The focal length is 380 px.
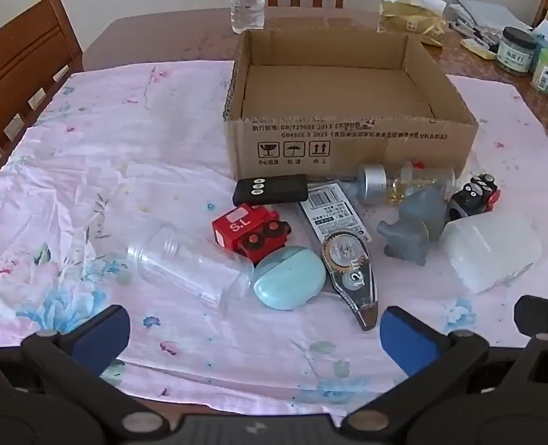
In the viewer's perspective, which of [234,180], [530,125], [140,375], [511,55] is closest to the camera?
[140,375]

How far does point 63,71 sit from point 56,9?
14.8 cm

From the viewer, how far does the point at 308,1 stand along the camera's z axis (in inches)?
49.62

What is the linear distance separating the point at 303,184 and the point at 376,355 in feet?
0.553

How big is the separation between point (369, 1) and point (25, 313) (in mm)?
1521

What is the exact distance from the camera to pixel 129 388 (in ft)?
0.818

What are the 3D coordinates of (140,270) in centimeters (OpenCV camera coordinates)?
(-10.2, 3.7, 28.1)

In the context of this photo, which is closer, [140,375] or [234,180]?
[140,375]

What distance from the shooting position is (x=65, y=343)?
93 millimetres

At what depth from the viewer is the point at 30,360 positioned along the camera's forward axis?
7.6cm

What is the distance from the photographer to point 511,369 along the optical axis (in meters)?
0.072

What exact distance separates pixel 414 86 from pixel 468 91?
11.3cm

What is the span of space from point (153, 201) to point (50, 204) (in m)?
0.120

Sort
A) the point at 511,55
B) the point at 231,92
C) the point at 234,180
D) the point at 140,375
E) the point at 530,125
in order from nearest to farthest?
the point at 140,375 → the point at 231,92 → the point at 234,180 → the point at 530,125 → the point at 511,55

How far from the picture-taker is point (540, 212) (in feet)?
1.200

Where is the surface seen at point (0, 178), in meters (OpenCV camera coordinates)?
(-0.342, -0.055, 0.390)

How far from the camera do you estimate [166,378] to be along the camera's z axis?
0.257 m

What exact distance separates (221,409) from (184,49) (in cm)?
58.3

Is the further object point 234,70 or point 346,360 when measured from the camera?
point 234,70

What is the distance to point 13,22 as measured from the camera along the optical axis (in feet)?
1.643

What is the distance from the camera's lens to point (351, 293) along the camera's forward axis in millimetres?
294

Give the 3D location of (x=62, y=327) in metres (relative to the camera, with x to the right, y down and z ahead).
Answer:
(-0.177, 0.089, 0.279)

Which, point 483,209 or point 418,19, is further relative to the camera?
point 418,19
